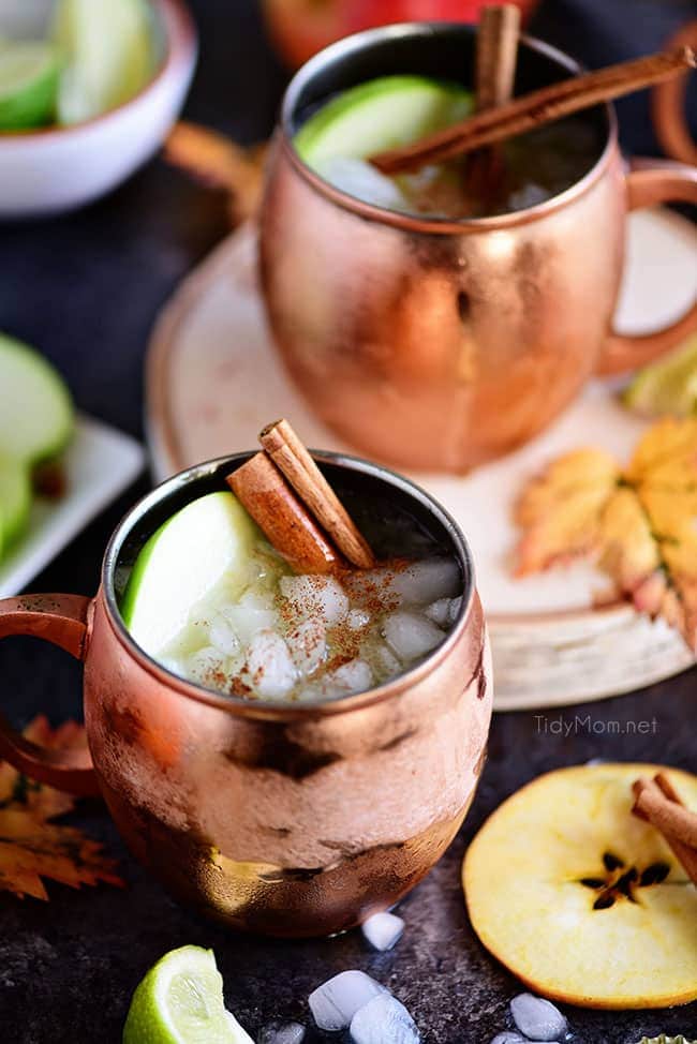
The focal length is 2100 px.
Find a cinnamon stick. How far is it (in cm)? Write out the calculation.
Pixel: (537, 108)
Edges: (376, 166), (692, 54)
Size in the image = sqrt((692 - 376)^2 + (166 - 54)^2) = 335 px
Actual size: about 8.4 cm
Depth = focal length * actual size / size in the image = 2100 * 8.4 / 335 = 52.7 cm
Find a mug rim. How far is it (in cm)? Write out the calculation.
Pixel: (283, 706)
Edges: (100, 594), (473, 603)
Size in the image = sqrt((473 - 100)^2 + (603 - 594)^2) = 373 px
Actual size: about 7.5 cm
Depth = focal length * actual size / size in the image = 2100 * 7.5 / 373 = 42.2 cm
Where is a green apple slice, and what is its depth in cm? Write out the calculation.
Pixel: (381, 117)
Edges: (295, 145), (469, 91)
Size in the image = sqrt((469 - 295)^2 + (145 - 91)^2) = 182 px
Actual size: about 4.9 cm
Depth = focal length * actual size / size in the image = 2100 * 4.9 / 182 = 56.5 cm
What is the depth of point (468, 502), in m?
0.564
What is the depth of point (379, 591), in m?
0.452
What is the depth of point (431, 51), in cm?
57.7
